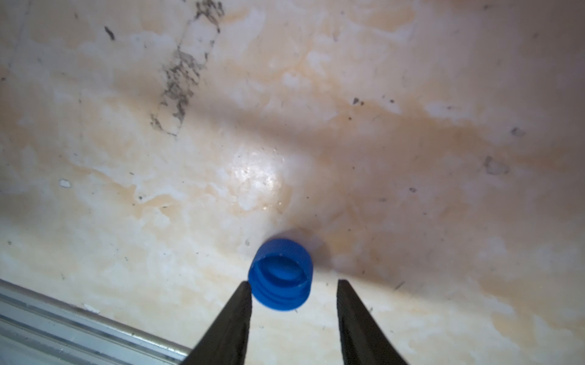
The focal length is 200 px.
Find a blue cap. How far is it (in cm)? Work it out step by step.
Pixel: (281, 268)
Opposite edges: (274, 309), (286, 239)
Size in the image = sqrt((286 - 274)^2 + (309 - 239)^2) = 71 px
True size ≈ 3.5 cm
Distance from the camera = focal length * true size / size in the image = 200 * 3.5 / 71 = 9.9 cm
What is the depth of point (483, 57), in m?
0.070
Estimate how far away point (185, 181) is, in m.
0.105
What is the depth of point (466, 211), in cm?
8.8
